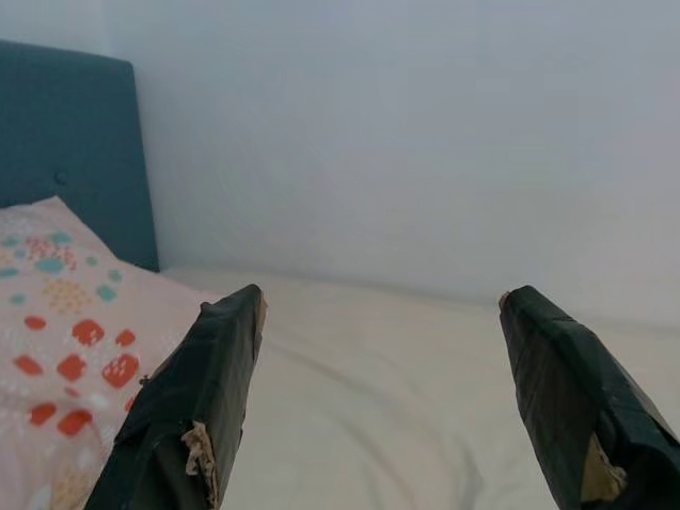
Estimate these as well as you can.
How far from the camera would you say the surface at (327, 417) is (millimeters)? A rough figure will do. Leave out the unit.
566
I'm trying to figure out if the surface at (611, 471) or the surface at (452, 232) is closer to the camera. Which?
surface at (611, 471)
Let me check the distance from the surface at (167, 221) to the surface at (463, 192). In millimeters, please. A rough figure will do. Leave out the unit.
648
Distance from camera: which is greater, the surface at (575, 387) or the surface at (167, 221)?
surface at (167, 221)
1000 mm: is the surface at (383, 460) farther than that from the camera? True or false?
False
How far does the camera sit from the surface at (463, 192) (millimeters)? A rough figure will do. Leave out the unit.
816
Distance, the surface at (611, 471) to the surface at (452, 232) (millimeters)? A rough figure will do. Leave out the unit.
801
